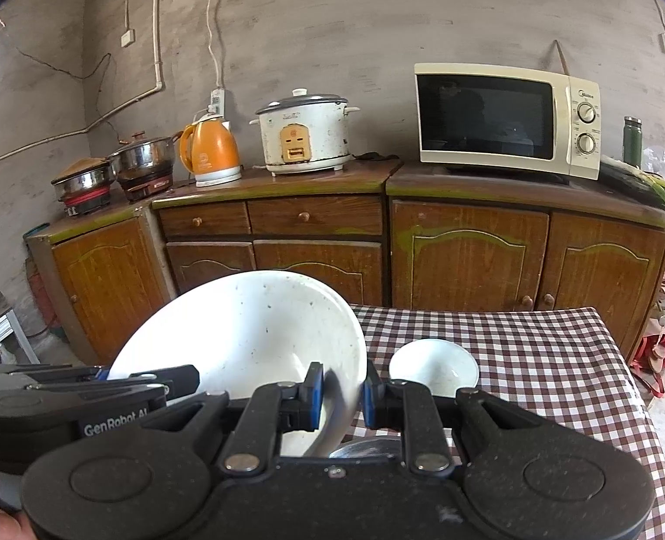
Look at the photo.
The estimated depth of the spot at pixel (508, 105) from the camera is 59 cm.
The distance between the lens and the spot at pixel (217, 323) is 19 cm.
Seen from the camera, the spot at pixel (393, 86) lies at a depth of 102 cm.
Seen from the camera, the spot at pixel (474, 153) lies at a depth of 67 cm.
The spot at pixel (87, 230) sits 88 cm from the camera.
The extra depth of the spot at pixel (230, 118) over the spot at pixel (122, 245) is 32 cm.
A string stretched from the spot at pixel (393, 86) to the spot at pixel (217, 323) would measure 112 cm.
